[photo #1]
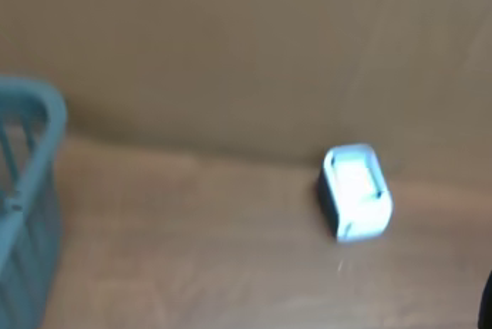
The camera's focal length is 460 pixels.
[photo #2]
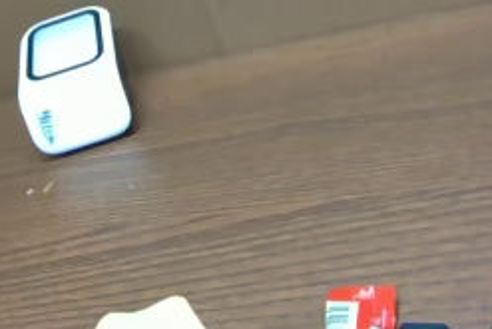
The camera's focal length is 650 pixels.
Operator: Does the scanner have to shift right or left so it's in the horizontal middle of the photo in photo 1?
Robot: Left.
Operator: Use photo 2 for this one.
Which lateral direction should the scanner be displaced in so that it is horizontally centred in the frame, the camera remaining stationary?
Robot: Right.
